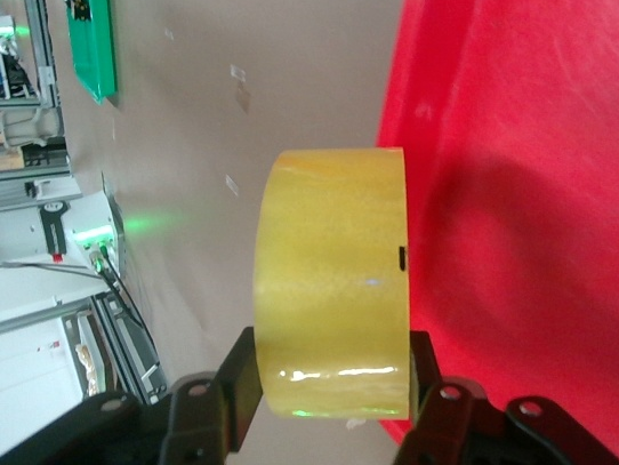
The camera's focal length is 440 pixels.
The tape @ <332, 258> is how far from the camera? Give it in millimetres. Approximately 136 millimetres.
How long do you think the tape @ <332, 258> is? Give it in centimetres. Maybe 9 centimetres.
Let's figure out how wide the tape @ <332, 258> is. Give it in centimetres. 5 centimetres wide.
